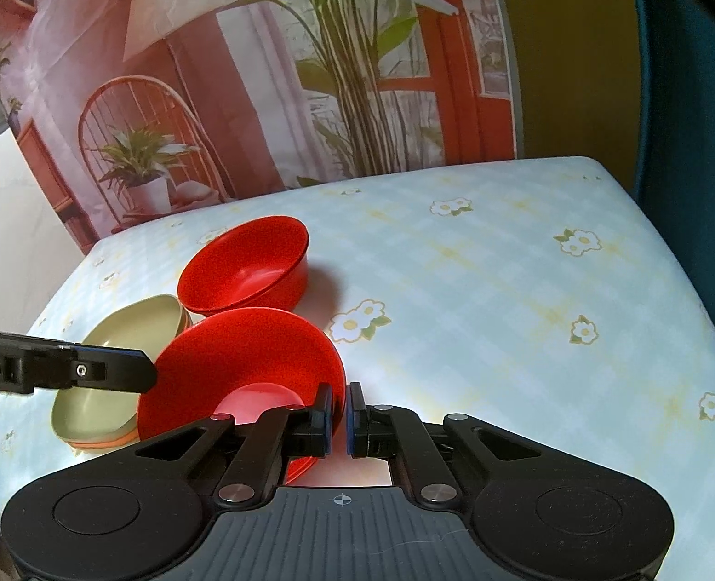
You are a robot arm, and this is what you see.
Depth estimate for the surface at 96,313, please. -> about 38.9 centimeters
Depth estimate for the surface at 333,213, please. -> about 40.0 centimeters
Depth estimate for the surface at 255,155, please. -> about 56.0 centimeters
Depth estimate for the surface at 413,325, please. -> about 24.3 centimeters
Depth estimate for the surface at 380,319, please. -> about 25.5 centimeters
Depth estimate for the surface at 172,51, please. -> about 41.7 centimeters
dist the surface at 380,319 to the surface at 351,479? -> about 12.2 centimeters
How much distance separates the camera from the surface at 351,479? -> about 16.3 centimeters
